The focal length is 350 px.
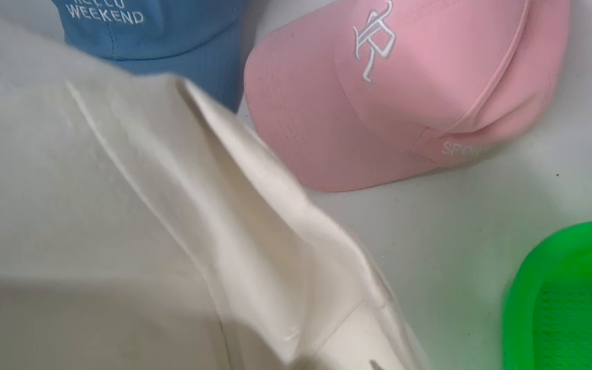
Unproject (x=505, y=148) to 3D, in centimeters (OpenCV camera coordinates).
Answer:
(19.9, -3.4, 30.2)

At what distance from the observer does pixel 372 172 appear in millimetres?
304

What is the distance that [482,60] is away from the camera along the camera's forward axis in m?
0.23

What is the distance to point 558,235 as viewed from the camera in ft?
0.64

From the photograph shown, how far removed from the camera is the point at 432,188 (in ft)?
1.00

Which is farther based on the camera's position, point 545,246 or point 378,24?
point 378,24

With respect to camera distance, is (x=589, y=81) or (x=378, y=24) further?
(x=589, y=81)

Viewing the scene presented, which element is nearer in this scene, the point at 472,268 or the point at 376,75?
the point at 376,75

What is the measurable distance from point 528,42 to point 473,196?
0.12 metres

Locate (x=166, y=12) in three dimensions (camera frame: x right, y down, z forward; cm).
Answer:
(-8.9, -11.5, 29.1)

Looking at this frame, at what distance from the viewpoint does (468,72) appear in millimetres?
230

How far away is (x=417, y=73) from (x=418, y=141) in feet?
0.19

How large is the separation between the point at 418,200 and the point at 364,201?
1.99 inches

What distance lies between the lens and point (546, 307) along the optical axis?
264 millimetres

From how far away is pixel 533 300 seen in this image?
0.19m

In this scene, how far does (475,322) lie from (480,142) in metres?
0.15

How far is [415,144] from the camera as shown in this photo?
0.28 metres

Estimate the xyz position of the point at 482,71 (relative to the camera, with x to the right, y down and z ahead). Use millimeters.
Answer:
(130, -74, 229)

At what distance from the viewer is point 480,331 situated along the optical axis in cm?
27.4

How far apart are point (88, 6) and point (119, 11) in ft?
0.07

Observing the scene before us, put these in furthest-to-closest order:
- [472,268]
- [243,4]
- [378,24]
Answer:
[243,4], [472,268], [378,24]

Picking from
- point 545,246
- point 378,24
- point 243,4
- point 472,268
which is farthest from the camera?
point 243,4

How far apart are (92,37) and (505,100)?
1.013 ft
